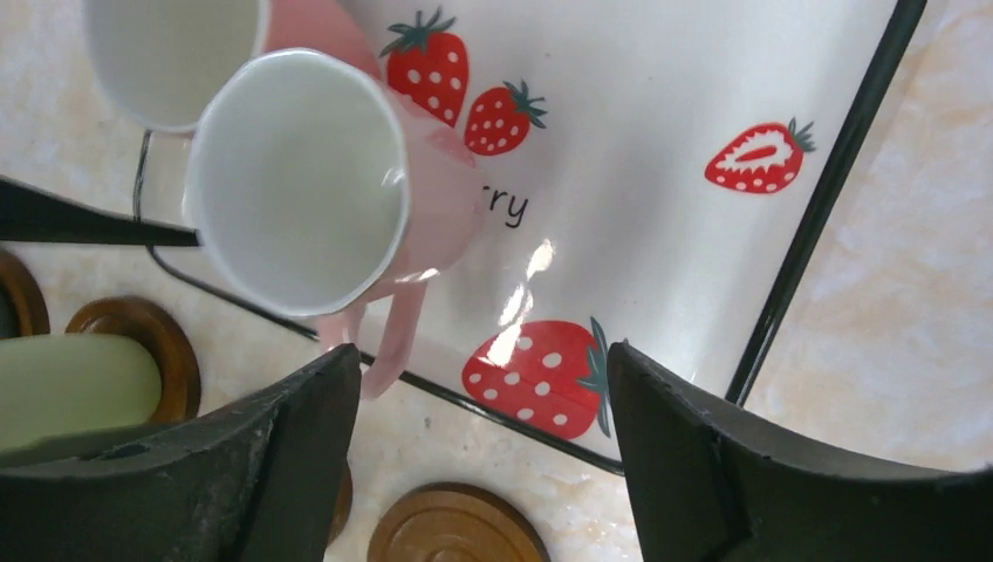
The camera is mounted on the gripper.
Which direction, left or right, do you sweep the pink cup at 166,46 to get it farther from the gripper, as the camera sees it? left
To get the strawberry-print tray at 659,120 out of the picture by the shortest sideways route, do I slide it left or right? right
